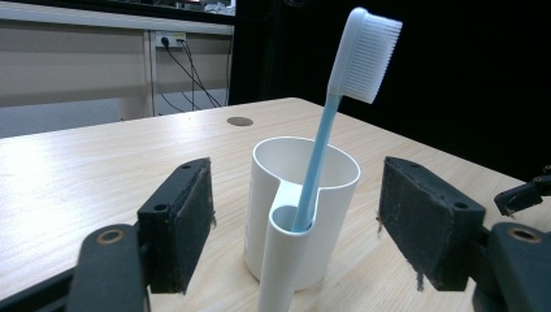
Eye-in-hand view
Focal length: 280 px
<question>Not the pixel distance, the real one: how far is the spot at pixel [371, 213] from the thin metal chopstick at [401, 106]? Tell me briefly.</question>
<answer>I'd need a view that shows the thin metal chopstick, and this one doesn't.</answer>
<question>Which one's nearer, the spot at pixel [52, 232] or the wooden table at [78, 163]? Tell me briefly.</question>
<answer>The spot at pixel [52, 232], by the look of it.</answer>
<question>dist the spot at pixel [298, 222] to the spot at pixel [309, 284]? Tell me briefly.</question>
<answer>About 10.8 cm apart.</answer>
